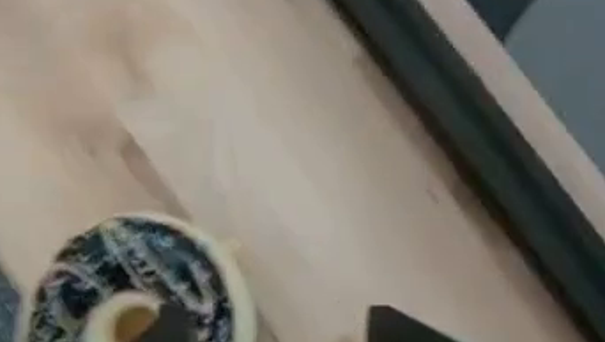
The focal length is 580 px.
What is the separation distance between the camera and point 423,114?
236 millimetres

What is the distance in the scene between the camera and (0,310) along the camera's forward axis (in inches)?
8.02

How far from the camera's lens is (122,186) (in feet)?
0.71

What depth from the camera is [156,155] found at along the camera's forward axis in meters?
0.22

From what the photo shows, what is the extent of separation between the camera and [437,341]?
90mm

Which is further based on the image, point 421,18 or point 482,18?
point 482,18

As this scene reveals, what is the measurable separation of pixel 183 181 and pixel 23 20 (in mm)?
92

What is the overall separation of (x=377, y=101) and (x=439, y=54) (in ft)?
0.09

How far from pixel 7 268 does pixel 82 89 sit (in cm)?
7.6

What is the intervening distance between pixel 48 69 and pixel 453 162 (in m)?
0.16

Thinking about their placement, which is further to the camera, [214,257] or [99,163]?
[99,163]

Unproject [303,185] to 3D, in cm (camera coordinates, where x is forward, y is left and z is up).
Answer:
(22.6, 0.0, -0.6)

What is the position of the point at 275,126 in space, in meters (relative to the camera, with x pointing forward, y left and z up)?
(0.229, 0.011, 0.017)

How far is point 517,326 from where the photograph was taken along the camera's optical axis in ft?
0.74

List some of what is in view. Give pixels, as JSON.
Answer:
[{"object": "donut", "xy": [131, 328]}]

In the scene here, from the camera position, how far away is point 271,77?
0.763 feet

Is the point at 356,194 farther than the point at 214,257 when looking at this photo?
Yes

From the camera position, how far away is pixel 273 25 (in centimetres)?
23.6
